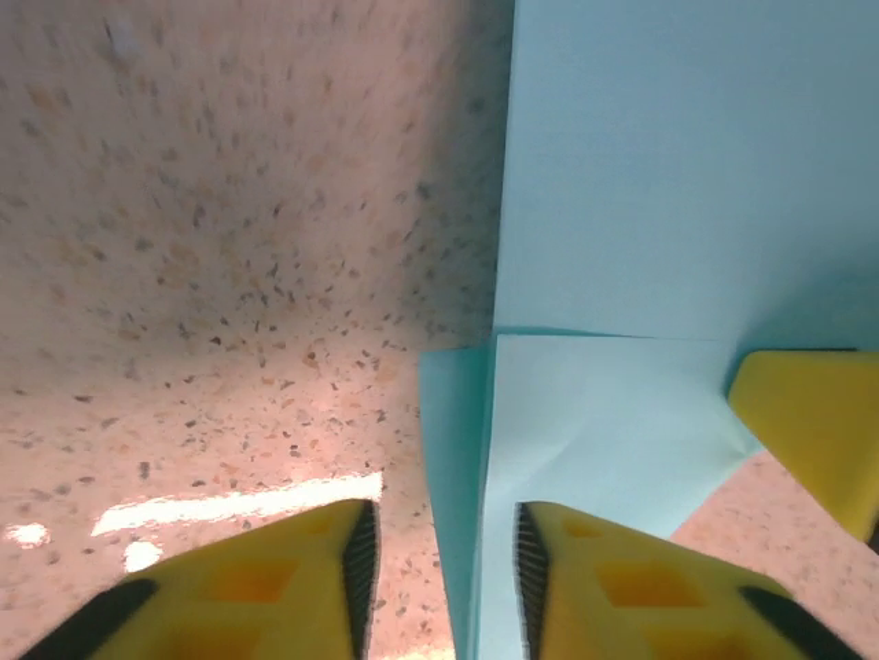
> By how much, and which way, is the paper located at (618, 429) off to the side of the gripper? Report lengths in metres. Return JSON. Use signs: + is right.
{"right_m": 0.043}
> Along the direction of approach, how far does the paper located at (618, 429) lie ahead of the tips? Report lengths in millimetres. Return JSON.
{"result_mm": 41}
